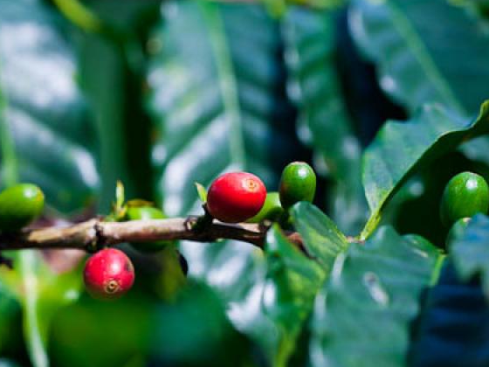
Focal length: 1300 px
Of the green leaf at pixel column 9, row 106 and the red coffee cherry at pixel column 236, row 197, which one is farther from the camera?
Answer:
green leaf
